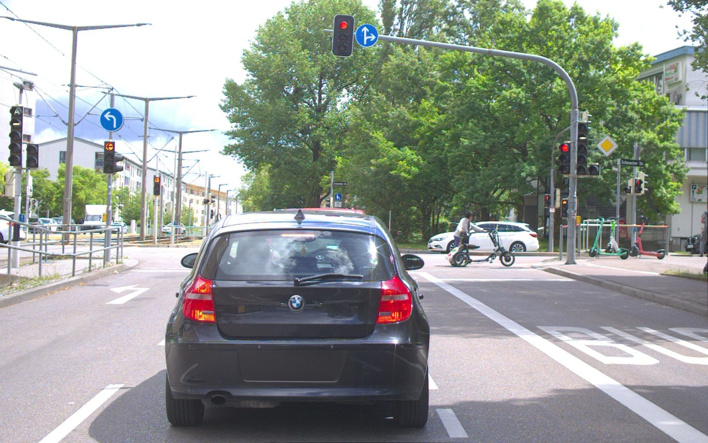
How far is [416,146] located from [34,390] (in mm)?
58802

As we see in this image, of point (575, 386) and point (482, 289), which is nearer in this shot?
point (575, 386)

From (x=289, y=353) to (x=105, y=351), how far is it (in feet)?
18.6

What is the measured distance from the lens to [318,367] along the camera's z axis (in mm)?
7662

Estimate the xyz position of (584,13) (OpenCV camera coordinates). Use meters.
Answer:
(11.56, -10.01, 62.73)

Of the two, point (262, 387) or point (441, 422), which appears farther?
point (441, 422)

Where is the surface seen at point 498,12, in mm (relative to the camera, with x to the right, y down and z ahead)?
(8388, -11596, 72200)

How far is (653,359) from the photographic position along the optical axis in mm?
12626

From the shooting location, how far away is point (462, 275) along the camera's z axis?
2778 centimetres

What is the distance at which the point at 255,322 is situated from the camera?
7.70 metres

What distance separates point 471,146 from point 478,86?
4.49 metres

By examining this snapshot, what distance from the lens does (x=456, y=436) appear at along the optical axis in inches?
325

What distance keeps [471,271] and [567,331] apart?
13963 millimetres

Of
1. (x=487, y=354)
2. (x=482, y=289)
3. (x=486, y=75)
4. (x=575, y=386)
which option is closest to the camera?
(x=575, y=386)

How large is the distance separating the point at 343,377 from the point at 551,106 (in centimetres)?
5468

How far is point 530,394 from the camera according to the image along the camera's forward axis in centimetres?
1016

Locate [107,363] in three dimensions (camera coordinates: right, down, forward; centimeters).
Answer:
(-225, 134, 1163)

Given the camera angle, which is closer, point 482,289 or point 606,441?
point 606,441

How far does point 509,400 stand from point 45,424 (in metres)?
3.48

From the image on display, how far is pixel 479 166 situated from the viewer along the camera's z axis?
64.4 metres

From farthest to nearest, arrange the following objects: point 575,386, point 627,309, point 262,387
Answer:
point 627,309 → point 575,386 → point 262,387

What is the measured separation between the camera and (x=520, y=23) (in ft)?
203

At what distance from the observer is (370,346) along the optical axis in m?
7.65
